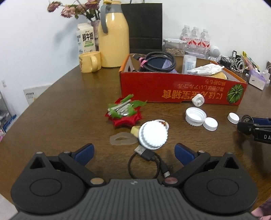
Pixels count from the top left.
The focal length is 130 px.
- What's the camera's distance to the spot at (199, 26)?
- About 56.4 cm from the camera.
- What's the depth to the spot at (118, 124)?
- Close to 19.6 cm.
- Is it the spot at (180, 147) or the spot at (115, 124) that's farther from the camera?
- The spot at (115, 124), it's more distant.
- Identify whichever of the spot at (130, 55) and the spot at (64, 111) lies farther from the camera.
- It would be the spot at (130, 55).
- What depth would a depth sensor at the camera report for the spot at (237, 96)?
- The spot at (237, 96) sits about 24.6 cm away.
